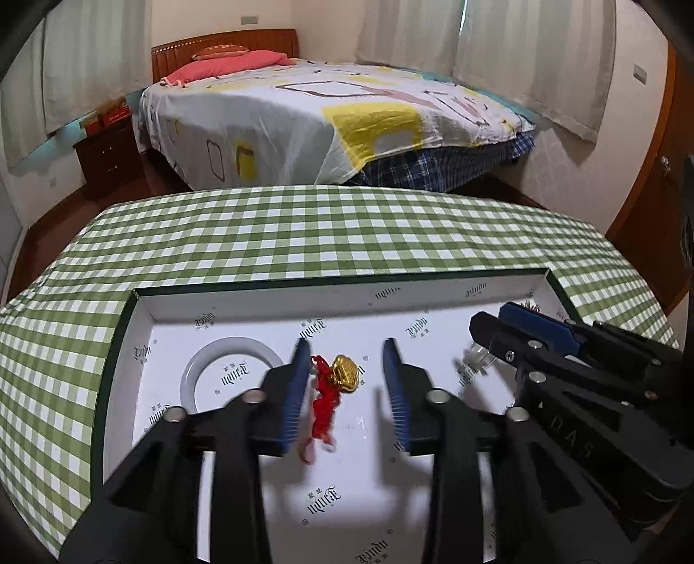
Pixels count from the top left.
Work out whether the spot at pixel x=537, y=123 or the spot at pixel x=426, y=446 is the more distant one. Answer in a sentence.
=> I think the spot at pixel x=537, y=123.
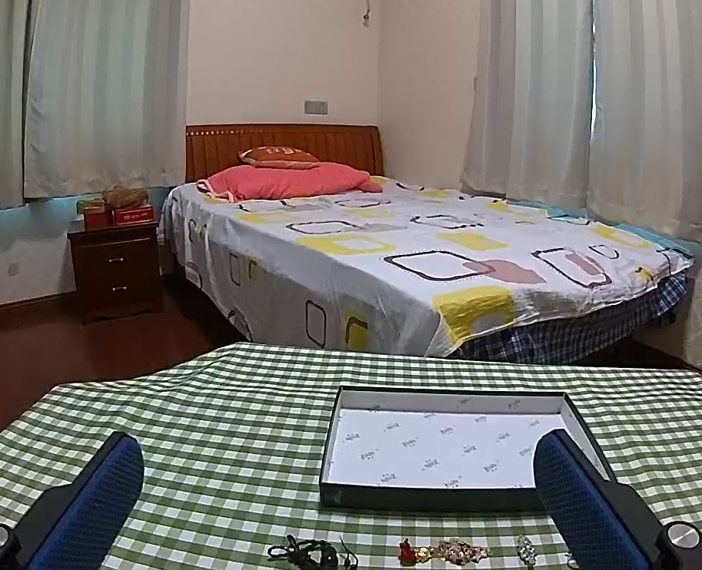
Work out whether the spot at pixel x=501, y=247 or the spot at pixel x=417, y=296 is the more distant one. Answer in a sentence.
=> I think the spot at pixel x=501, y=247.
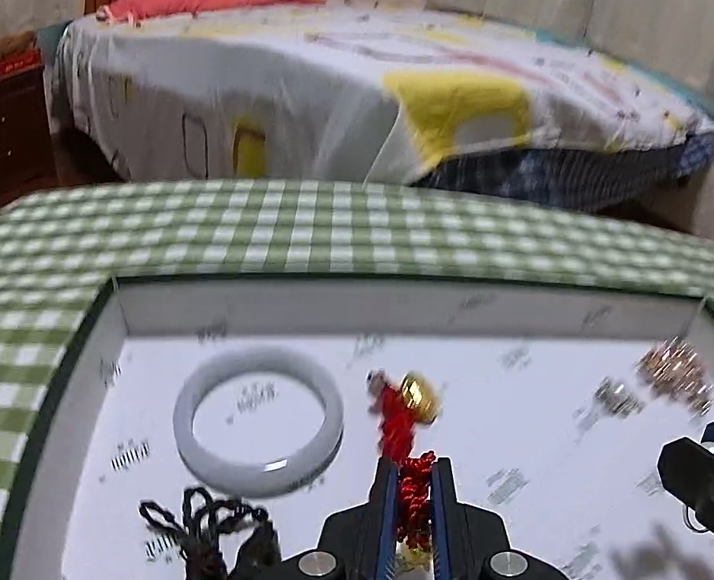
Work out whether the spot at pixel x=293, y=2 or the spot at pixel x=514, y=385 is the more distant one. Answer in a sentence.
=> I think the spot at pixel x=293, y=2.
